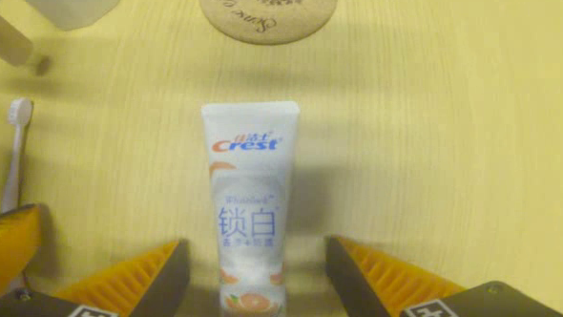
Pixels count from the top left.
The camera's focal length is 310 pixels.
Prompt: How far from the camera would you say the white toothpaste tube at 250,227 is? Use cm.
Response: 13 centimeters

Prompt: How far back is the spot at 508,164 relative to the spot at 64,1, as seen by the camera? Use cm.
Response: 3 centimeters

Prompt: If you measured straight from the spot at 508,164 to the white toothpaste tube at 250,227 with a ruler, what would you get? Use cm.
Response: 16 centimeters

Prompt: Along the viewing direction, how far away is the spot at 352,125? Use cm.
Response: 16 centimeters

